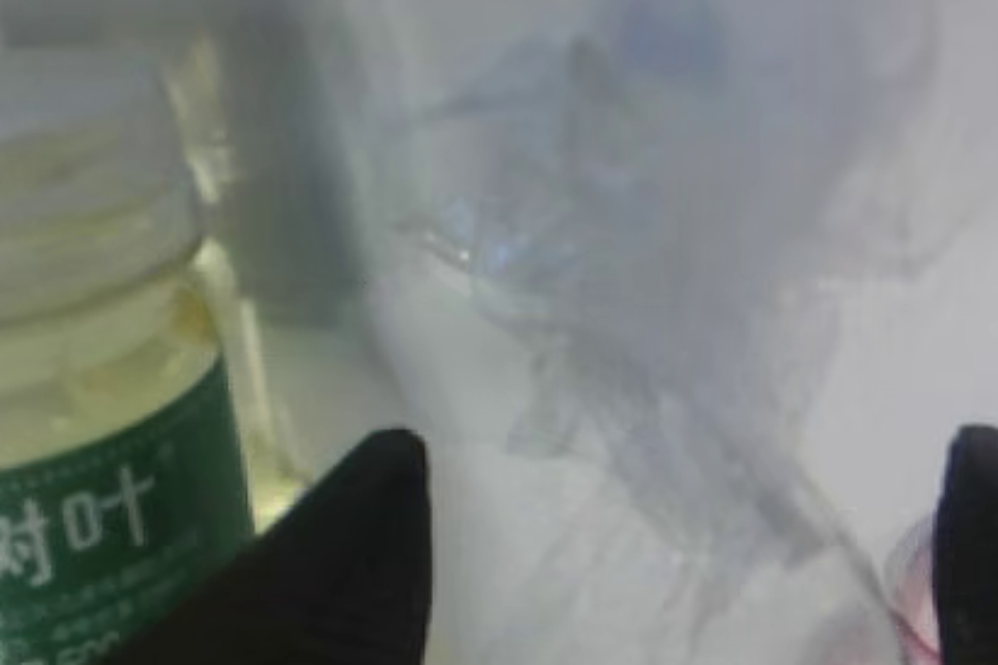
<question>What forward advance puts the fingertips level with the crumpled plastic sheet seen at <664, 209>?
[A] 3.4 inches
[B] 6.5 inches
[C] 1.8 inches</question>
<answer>C</answer>
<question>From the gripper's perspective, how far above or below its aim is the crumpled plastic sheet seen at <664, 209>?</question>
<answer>up 0.6 inches</answer>
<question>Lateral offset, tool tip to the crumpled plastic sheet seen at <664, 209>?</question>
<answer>left 0.1 inches</answer>
